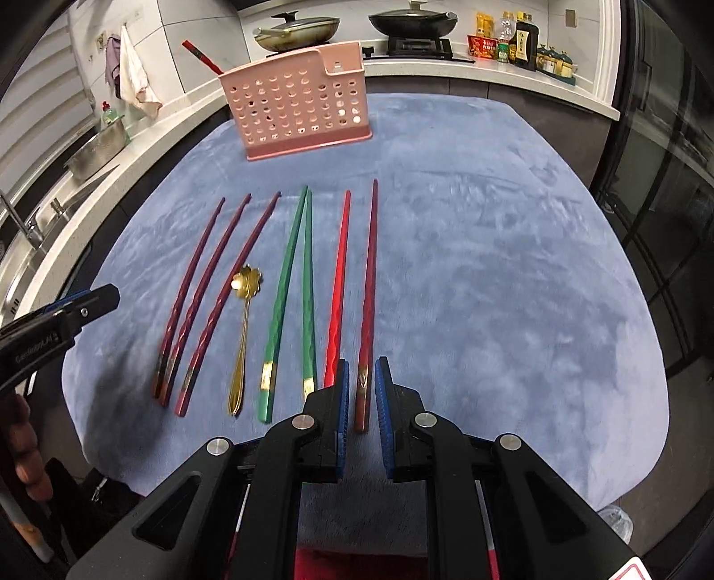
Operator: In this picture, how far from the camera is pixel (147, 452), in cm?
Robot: About 14.5 cm from the camera.
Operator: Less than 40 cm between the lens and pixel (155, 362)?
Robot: Yes.
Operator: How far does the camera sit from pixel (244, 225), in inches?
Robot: I'd say 10.5 in.
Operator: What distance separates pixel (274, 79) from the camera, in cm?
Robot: The camera is 25.0 cm from pixel (274, 79).
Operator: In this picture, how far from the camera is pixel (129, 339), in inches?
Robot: Somewhere near 8.1 in.
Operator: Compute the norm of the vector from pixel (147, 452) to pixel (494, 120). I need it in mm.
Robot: That's roughly 640 mm.
